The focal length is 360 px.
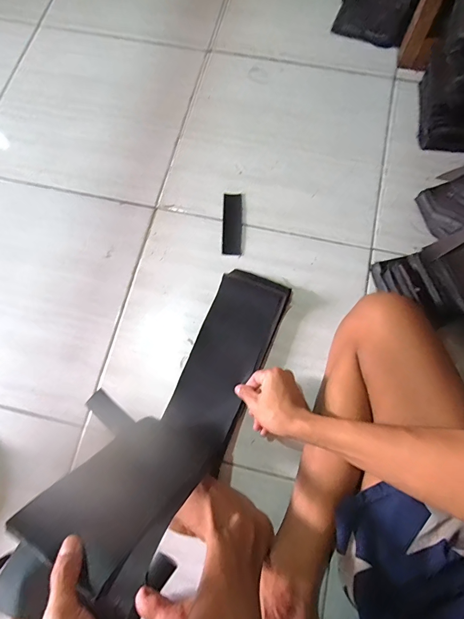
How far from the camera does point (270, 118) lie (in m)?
0.711

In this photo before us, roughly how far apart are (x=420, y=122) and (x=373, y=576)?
0.747 metres

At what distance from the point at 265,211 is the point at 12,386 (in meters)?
0.524

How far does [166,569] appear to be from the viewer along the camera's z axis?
0.499m

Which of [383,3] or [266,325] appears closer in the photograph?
[266,325]

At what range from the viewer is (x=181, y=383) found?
55.3 centimetres

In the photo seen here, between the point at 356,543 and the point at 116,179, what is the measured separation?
0.695m

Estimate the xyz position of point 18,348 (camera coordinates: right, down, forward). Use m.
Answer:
(-0.355, 0.065, 0.598)

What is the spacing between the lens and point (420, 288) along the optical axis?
543 millimetres

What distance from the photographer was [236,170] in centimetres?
67.9

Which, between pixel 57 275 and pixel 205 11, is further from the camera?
pixel 205 11

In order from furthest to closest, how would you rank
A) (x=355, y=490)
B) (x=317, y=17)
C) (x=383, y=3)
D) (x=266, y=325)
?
(x=317, y=17) > (x=383, y=3) > (x=266, y=325) > (x=355, y=490)

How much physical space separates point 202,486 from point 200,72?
77.4 cm

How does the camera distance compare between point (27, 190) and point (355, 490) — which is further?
point (27, 190)

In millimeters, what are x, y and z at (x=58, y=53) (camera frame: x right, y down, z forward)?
(-377, -556, 781)

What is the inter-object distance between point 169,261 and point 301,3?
0.656 m

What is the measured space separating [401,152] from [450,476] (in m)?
0.574

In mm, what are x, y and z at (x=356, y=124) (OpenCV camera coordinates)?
(246, -367, 713)

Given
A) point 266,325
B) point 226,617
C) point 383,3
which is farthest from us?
point 383,3

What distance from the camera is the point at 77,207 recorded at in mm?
665

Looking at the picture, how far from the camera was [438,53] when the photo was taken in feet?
1.832

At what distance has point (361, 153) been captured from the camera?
0.691 m

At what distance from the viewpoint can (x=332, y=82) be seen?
750mm
